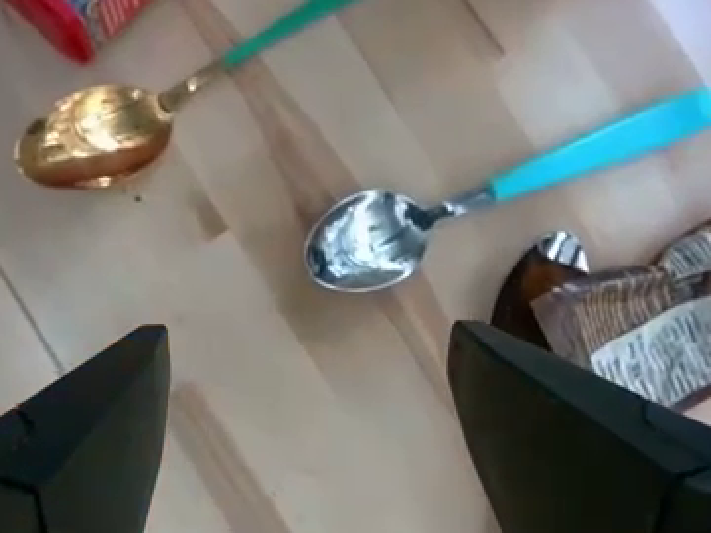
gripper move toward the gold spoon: 2.8 inches to the left, 0.5 inches up, 5.7 inches forward
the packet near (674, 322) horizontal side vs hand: right
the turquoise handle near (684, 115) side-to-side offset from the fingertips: 6.7 inches to the right
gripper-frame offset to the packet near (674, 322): 6.3 inches to the right, 2.6 inches down, 5.6 inches forward
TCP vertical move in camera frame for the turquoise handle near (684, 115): up
